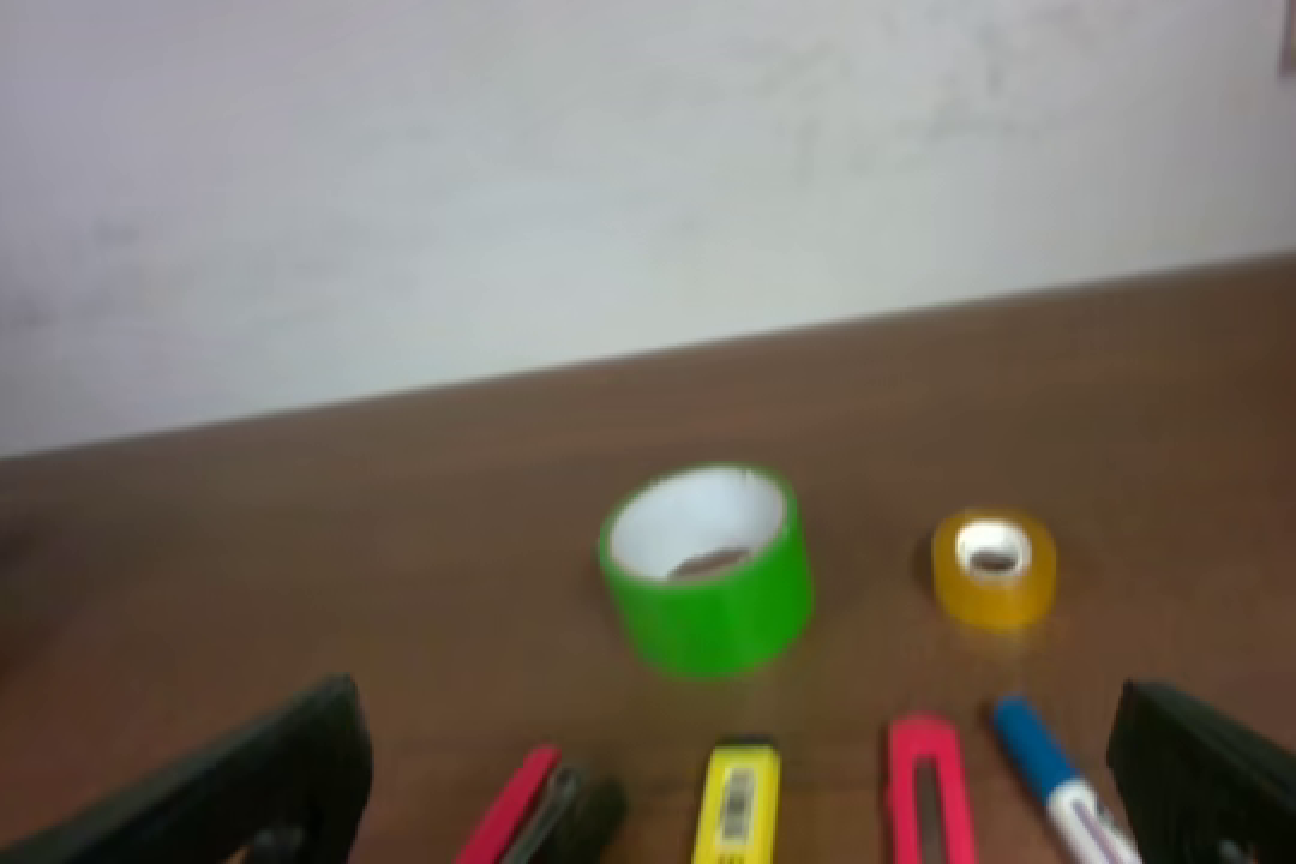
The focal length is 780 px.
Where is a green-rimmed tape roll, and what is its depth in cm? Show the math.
Location: (702, 553)
Opposite edges: (685, 468), (726, 673)
Apparent size = √((726 − 685)² + (673 − 468)²) = 209 px
True size ≈ 9.8 cm
Distance from the camera = focal length × true size ÷ apparent size = 780 × 9.8 ÷ 209 = 36.6 cm
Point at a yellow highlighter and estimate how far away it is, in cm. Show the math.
Location: (745, 788)
Opposite edges: (704, 799), (776, 804)
Apparent size = √((776 − 704)² + (804 − 799)²) = 72 px
True size ≈ 2.4 cm
Distance from the camera = focal length × true size ÷ apparent size = 780 × 2.4 ÷ 72 = 26.0 cm
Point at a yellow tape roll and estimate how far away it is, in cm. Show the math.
Location: (990, 550)
Opposite edges: (934, 570), (1054, 570)
Apparent size = 1054 − 934 = 120 px
True size ≈ 4.9 cm
Distance from the camera = focal length × true size ÷ apparent size = 780 × 4.9 ÷ 120 = 31.9 cm
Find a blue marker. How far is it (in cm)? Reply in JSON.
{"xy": [1059, 800], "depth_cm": 24.2}
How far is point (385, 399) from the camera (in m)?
0.66
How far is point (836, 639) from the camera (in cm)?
33.4
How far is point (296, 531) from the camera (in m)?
0.50
